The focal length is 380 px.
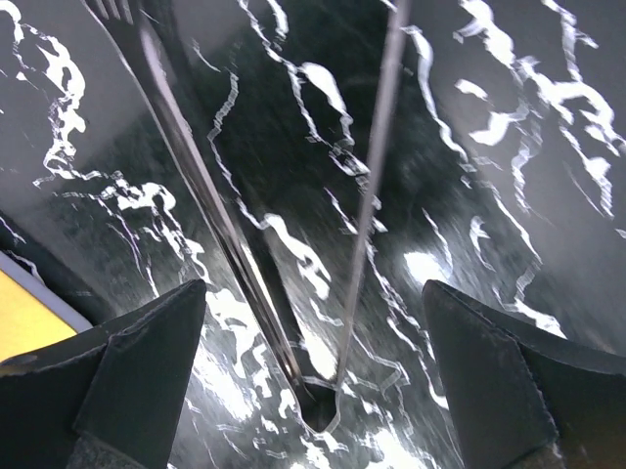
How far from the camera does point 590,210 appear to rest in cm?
17.9

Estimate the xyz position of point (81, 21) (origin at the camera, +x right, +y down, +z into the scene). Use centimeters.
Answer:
(-10.8, -9.9, 17.4)

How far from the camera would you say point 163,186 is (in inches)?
7.69

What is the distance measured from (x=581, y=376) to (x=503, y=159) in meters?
0.136

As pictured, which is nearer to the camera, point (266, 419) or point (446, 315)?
point (446, 315)

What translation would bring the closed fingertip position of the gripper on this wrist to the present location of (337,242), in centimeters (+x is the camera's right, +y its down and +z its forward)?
(1.2, -1.7, 4.7)

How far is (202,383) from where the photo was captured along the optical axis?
0.235 m

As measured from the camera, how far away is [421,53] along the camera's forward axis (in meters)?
0.165

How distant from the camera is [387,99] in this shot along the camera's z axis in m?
0.172

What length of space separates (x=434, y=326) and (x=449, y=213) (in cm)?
7.0

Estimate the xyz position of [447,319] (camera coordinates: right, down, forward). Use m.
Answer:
(0.042, 0.026, 0.123)

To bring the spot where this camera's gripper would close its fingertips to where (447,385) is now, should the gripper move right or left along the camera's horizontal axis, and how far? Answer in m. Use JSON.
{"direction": "right", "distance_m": 0.044}

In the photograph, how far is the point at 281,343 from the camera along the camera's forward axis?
21.9 cm

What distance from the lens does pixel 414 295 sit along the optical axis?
0.202 metres

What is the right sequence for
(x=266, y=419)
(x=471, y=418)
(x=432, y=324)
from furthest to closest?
(x=266, y=419) > (x=432, y=324) > (x=471, y=418)

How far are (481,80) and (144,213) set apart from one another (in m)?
0.176

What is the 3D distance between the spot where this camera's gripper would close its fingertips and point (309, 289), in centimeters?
5.8

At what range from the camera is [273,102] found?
0.177m

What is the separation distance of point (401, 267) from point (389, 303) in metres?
0.022

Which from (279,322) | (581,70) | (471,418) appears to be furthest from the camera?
(279,322)

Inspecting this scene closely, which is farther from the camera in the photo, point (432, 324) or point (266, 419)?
point (266, 419)

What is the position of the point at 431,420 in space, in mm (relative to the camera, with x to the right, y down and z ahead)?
(69, 109, 227)

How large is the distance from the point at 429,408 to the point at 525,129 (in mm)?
161

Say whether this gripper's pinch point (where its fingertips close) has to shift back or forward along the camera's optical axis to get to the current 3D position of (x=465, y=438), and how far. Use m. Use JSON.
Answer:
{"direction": "back", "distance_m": 0.039}

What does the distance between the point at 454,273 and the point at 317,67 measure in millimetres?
120

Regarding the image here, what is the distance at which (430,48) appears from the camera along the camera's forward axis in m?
0.164

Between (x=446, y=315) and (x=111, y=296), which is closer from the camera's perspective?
(x=446, y=315)
